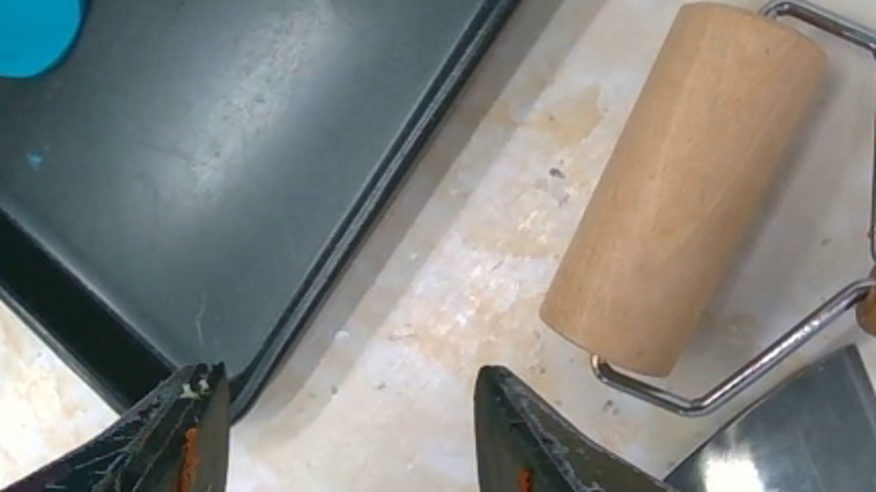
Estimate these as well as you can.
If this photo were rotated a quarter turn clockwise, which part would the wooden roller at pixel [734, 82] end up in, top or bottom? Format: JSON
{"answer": "bottom"}
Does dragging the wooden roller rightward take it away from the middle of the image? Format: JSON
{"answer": "yes"}
